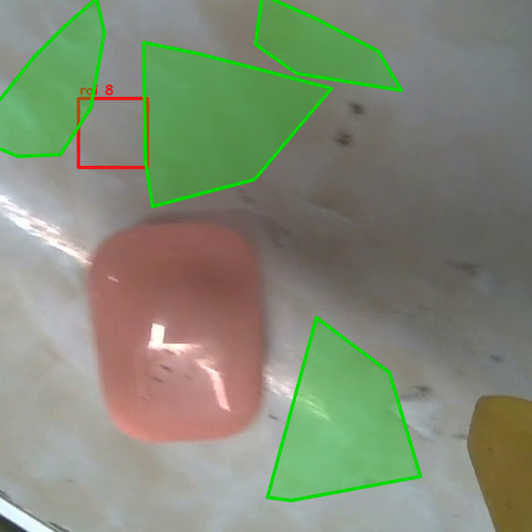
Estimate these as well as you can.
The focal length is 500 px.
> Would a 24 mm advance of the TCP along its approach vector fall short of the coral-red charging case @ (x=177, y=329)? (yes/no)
Yes
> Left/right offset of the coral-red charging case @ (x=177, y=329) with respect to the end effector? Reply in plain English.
Looks like 15 mm left.
